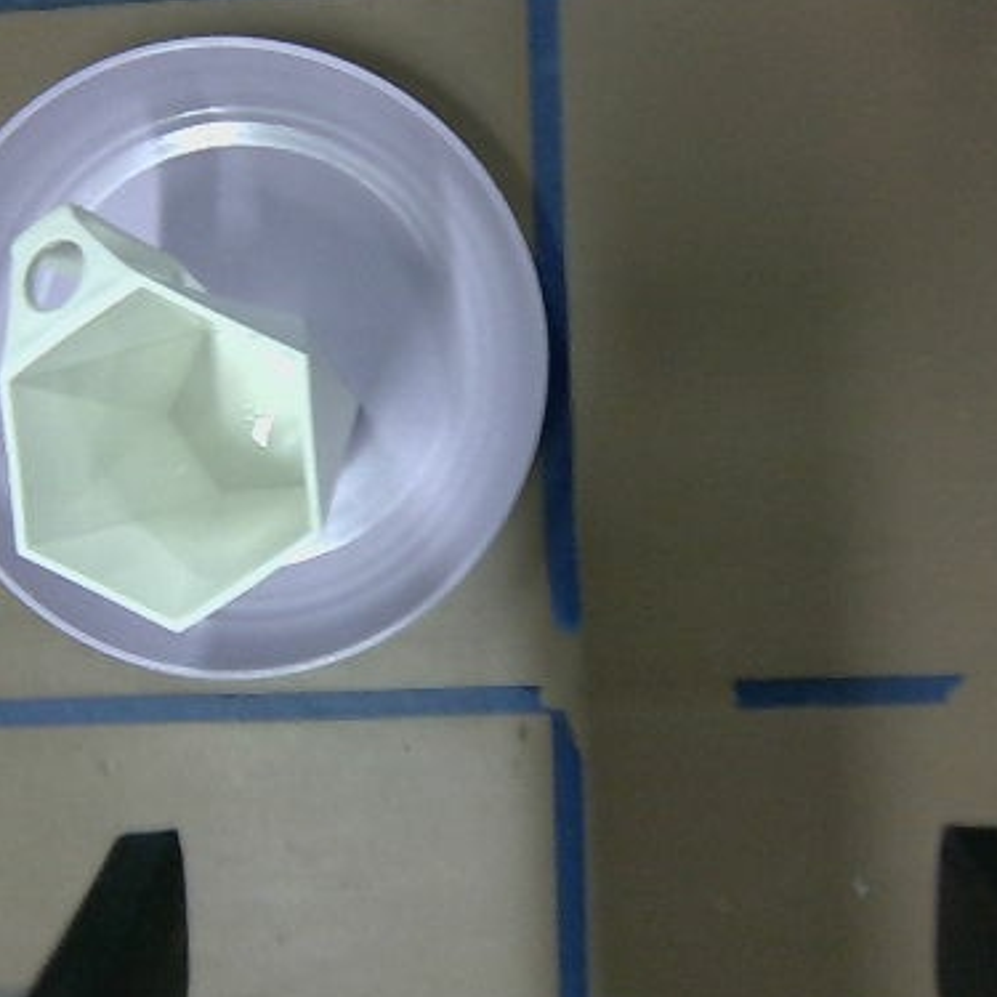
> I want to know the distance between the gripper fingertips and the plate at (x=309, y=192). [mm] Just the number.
269
